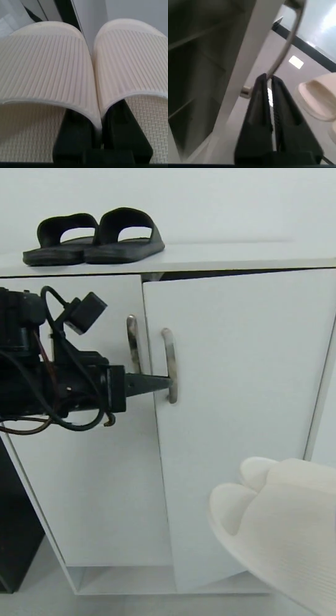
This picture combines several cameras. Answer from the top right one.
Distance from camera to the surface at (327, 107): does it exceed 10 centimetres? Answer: Yes
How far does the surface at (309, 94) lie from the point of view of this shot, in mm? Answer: It's about 239 millimetres away.
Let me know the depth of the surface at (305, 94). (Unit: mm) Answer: It's roughly 235 millimetres from the lens.
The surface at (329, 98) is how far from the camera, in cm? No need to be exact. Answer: It's about 23 centimetres away.
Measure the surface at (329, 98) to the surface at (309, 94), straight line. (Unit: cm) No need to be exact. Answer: Just about 3 centimetres.
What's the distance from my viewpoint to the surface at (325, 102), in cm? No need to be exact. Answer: I'd estimate 23 centimetres.
